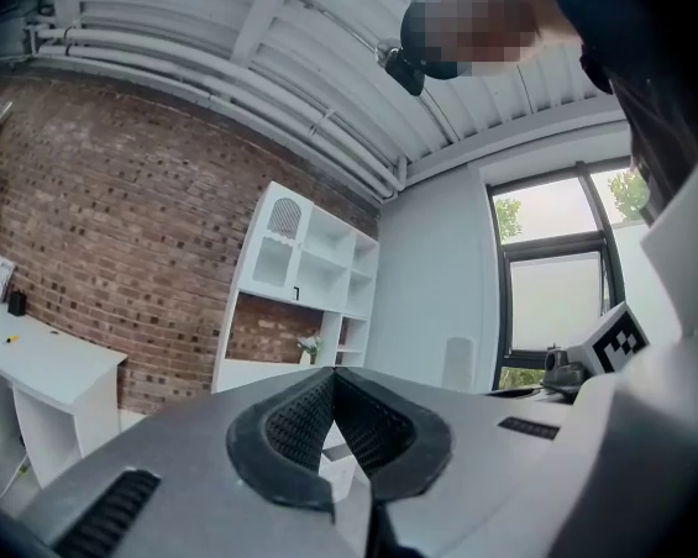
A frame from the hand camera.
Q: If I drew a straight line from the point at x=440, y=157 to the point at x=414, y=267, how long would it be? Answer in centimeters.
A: 112.5
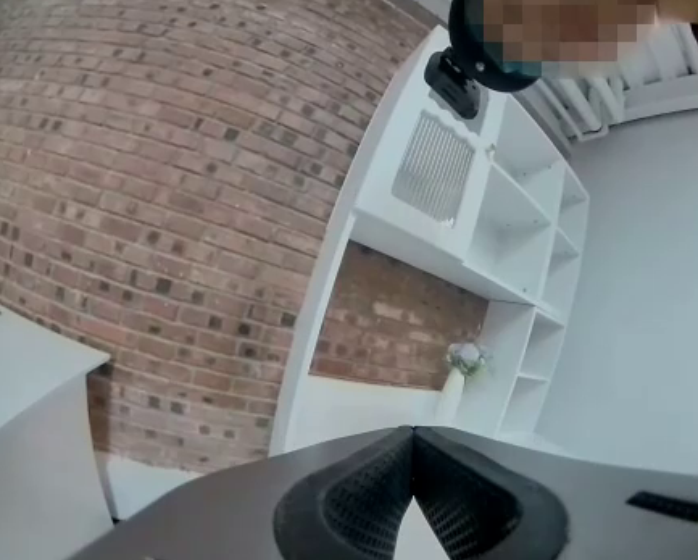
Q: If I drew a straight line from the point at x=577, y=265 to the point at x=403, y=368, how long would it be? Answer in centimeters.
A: 89.5
